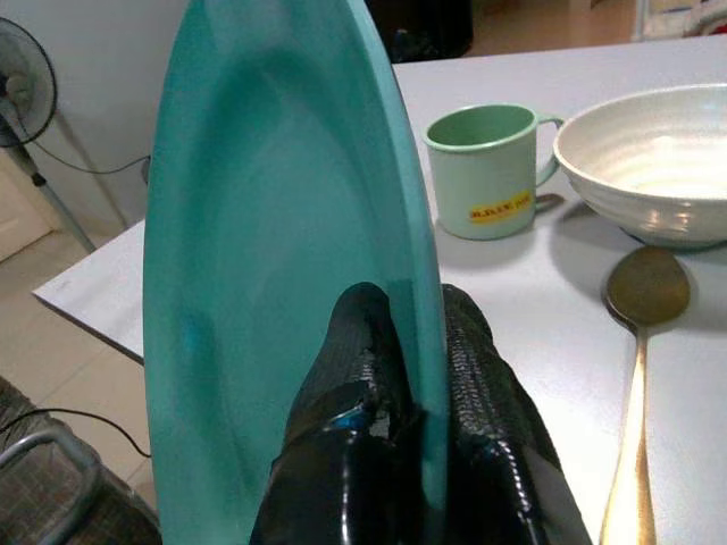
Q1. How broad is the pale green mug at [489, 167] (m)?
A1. 0.082 metres.

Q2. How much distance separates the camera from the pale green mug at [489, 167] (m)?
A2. 0.342 metres.

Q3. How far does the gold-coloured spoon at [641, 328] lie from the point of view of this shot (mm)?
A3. 273 millimetres.

